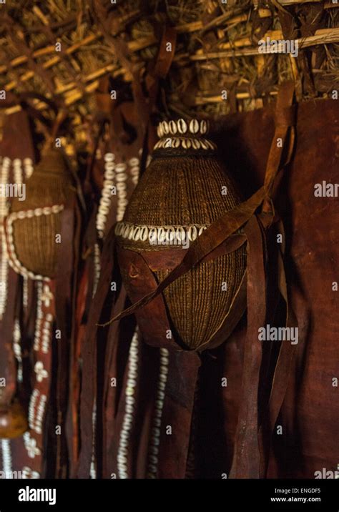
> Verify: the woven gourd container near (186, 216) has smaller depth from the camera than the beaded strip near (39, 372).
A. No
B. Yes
B.
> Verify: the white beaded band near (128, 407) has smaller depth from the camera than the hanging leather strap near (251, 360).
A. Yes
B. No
B.
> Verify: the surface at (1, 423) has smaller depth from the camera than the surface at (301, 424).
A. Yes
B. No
B.
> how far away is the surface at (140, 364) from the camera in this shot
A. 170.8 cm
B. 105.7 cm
B.
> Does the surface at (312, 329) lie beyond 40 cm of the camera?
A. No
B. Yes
B.
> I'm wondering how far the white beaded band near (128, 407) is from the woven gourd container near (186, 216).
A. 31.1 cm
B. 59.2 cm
A.
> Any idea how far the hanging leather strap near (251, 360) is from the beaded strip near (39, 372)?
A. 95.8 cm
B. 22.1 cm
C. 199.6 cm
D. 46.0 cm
D.
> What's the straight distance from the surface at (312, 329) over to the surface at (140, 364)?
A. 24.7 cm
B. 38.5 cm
A.
